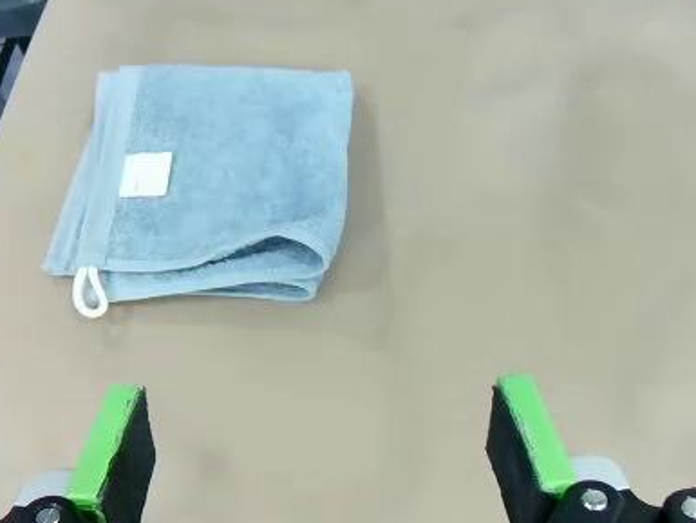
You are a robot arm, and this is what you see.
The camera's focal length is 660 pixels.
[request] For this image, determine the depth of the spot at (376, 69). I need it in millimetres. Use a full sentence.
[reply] From where the picture was taken, the spot at (376, 69) is about 475 mm away.
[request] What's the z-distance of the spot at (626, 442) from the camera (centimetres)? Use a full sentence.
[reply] Measured from the camera, the spot at (626, 442) is 36.3 cm away.
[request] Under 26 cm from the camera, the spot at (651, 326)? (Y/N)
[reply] N
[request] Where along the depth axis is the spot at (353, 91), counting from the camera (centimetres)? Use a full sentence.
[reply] The range from the camera to the spot at (353, 91) is 46.7 cm.
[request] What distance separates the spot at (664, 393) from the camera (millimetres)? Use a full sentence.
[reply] Seen from the camera, the spot at (664, 393) lies at a depth of 376 mm.
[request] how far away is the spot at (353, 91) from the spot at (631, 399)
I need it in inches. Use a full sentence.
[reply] The spot at (631, 399) and the spot at (353, 91) are 11.2 in apart.
